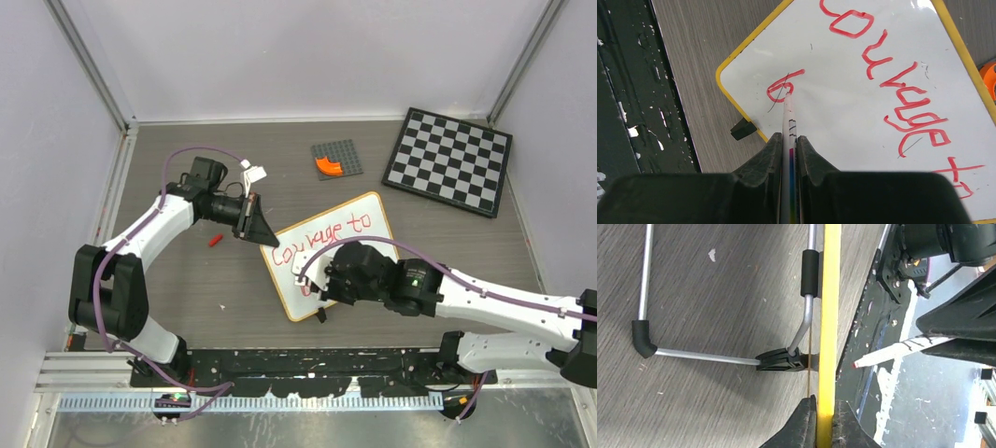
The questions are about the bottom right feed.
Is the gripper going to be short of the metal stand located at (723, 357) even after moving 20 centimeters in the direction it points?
no

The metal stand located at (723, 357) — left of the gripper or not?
yes

